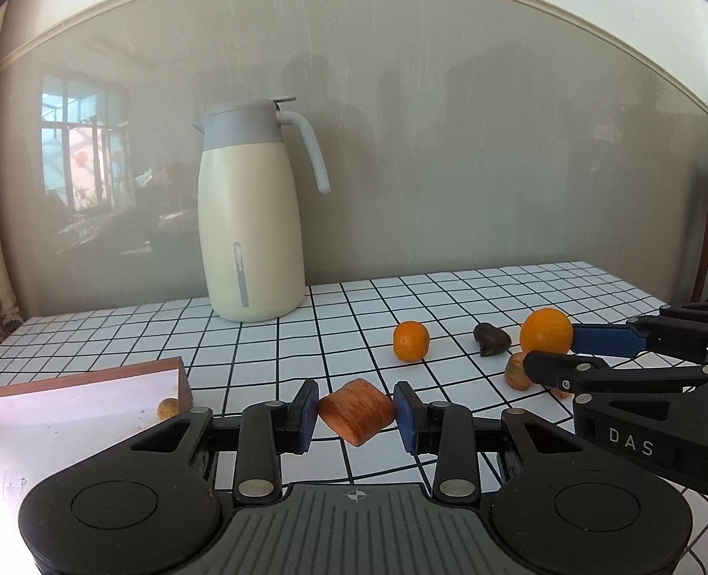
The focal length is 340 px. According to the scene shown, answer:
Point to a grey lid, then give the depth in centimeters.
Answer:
[242,126], 34.6 centimeters

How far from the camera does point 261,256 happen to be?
39.0cm

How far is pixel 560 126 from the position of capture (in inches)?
21.18

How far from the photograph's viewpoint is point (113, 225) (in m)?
0.465

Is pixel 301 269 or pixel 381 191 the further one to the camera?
pixel 381 191

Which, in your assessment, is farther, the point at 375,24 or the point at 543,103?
the point at 543,103

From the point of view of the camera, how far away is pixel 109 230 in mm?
466

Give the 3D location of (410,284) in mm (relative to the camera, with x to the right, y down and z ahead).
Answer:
(86, -5, 522)

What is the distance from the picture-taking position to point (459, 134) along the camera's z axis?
51.9 centimetres

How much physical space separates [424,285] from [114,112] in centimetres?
58.4

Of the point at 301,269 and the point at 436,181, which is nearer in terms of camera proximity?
the point at 301,269

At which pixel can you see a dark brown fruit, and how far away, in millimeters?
(491,339), 321 millimeters

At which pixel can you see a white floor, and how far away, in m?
[82, 402], 0.224 m

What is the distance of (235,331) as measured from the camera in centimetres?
39.9

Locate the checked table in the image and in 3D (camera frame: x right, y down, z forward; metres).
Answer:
[284, 356], at (-0.072, 0.071, 0.344)

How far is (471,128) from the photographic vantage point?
1.696ft

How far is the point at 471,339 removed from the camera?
1.187ft

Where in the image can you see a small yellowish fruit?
(168, 407)

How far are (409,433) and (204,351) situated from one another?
1.037 feet

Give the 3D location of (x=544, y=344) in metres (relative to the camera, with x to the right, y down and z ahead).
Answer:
(0.110, 0.032, 0.175)

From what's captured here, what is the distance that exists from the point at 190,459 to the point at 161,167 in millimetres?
522

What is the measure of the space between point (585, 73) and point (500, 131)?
30.3 cm
